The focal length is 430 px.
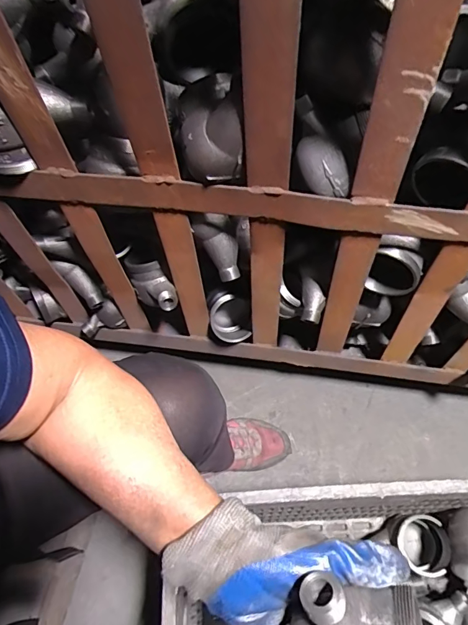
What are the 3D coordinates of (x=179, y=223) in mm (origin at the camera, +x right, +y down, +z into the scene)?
(-62, -102, 491)

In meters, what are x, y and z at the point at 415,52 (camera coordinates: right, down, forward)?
(0.124, -0.178, 0.293)

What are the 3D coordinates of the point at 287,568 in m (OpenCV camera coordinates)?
(0.034, 0.165, 0.276)

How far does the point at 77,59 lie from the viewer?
43.3cm

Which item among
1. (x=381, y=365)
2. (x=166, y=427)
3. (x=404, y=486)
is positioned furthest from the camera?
(x=381, y=365)

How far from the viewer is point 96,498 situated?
1.037 ft

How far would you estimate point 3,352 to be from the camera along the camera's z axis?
26.5 centimetres

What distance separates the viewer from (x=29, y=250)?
0.59m

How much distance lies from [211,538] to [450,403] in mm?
666

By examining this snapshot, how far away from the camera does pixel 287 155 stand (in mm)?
391

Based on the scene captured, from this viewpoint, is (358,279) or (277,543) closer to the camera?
(277,543)

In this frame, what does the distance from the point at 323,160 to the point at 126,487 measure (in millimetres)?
327

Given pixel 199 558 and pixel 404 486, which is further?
pixel 404 486

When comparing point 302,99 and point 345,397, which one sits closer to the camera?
point 302,99

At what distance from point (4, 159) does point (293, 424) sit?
0.63m

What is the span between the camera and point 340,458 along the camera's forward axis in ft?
2.51

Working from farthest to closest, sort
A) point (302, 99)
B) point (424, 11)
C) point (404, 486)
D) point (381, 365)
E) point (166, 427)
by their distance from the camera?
point (381, 365)
point (404, 486)
point (302, 99)
point (166, 427)
point (424, 11)

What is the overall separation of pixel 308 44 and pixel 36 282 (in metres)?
0.54

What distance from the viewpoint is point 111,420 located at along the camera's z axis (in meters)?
0.33

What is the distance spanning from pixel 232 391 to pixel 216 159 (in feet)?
1.72

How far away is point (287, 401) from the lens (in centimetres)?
82.5

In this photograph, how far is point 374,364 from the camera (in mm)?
707

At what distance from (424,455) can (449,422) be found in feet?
0.28
